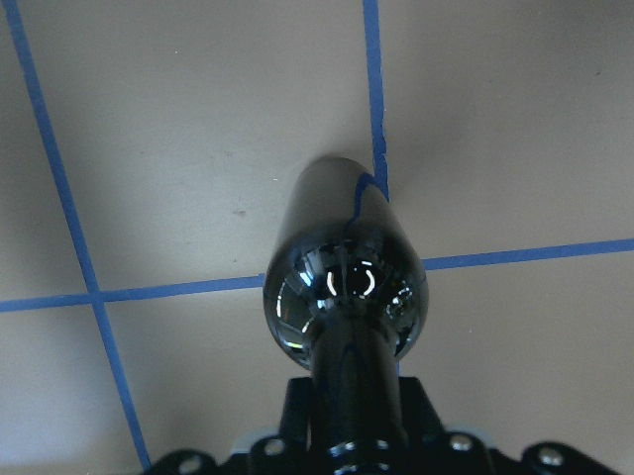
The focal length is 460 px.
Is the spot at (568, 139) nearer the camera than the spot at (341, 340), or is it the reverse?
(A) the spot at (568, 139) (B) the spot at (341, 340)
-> B
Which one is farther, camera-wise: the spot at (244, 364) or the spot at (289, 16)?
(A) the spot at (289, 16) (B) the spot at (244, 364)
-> B
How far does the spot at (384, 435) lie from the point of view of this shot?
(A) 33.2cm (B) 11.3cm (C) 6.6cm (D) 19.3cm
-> B
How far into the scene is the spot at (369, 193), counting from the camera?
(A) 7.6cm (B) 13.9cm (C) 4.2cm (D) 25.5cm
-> D
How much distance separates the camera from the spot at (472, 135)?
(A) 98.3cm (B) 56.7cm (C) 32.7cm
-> C
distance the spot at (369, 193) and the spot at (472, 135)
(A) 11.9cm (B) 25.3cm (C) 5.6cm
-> A
